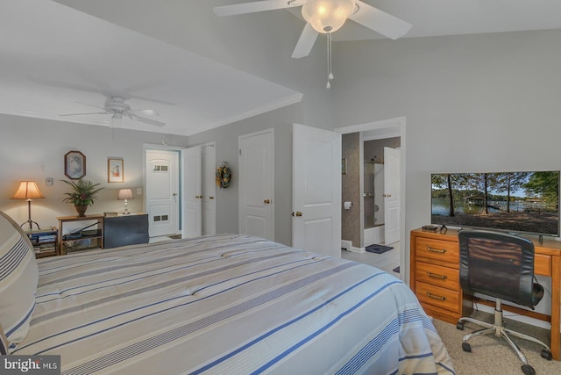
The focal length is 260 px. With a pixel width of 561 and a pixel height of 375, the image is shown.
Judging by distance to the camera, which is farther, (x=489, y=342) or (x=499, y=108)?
(x=499, y=108)

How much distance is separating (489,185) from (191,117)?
4.11 meters

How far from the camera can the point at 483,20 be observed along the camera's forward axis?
2.35 metres

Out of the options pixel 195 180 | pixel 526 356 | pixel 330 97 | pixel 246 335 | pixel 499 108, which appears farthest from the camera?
pixel 195 180

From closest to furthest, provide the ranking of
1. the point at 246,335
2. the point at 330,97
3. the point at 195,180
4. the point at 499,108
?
the point at 246,335 → the point at 499,108 → the point at 330,97 → the point at 195,180

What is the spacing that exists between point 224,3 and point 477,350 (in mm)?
3640

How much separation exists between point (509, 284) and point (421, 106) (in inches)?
76.1

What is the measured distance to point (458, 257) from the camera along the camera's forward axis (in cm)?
228

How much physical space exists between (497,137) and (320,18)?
212 centimetres

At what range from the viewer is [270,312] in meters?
0.94

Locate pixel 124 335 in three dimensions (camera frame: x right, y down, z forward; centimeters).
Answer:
(-47, 44, 78)

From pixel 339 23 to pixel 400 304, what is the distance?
5.38 feet

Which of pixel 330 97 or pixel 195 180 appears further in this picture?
pixel 195 180

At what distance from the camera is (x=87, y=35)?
2.01 m

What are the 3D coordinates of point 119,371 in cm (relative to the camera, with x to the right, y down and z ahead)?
(-40, 45, 64)

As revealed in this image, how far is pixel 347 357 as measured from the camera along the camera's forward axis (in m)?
0.95

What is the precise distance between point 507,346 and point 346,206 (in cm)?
298

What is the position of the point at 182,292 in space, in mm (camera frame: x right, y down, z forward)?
(-412, 440, 1099)

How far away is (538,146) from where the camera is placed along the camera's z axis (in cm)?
229

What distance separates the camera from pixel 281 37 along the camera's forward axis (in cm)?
305

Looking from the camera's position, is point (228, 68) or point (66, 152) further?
point (66, 152)

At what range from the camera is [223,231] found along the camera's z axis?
457 centimetres

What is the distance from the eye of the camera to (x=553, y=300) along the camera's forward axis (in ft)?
6.32
